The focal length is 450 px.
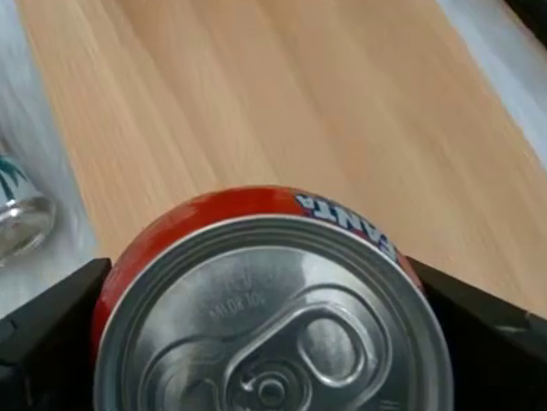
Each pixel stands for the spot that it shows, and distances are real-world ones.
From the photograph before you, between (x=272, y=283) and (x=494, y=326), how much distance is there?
0.113 ft

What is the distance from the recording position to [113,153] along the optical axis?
177mm

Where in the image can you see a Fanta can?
(274, 330)

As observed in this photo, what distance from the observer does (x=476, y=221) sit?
20.0cm

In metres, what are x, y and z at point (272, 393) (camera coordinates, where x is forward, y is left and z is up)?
(0.072, 0.000, -0.030)

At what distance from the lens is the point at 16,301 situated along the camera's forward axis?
0.762 ft

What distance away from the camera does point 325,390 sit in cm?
7.3

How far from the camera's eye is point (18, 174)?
0.204 meters

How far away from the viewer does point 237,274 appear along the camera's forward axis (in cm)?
7.5

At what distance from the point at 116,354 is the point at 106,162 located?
0.121 metres

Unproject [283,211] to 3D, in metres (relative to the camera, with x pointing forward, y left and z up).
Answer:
(0.077, -0.001, -0.001)

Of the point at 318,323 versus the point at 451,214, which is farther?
the point at 451,214

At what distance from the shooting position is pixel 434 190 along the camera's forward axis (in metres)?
0.199

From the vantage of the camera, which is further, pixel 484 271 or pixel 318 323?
pixel 484 271

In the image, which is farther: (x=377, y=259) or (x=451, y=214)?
(x=451, y=214)

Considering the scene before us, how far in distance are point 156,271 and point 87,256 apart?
189 millimetres

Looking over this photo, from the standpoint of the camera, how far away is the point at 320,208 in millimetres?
81
